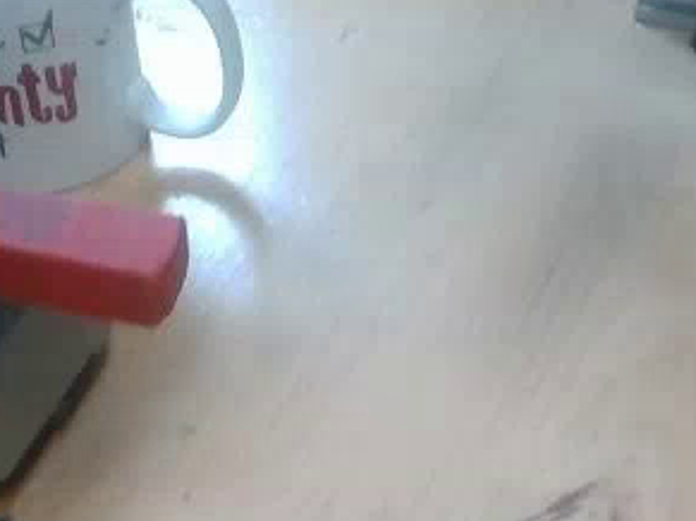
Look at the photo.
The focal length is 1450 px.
Tell me how far into the scene the surface at (44, 405) sits, measured from the camera.
(A) 0.312m
(B) 0.217m
(C) 0.448m

C

Tell me how far into the scene the surface at (142, 366) sits, measured from the camera.
(A) 0.149m
(B) 0.269m
(C) 0.486m

C

Tell me how far into the scene the surface at (252, 433) sits, measured from the camera.
(A) 0.789m
(B) 0.463m
(C) 0.272m

B

Tell me how far into the scene the surface at (27, 113) sits, measured from the camera.
(A) 0.526m
(B) 1.066m

A

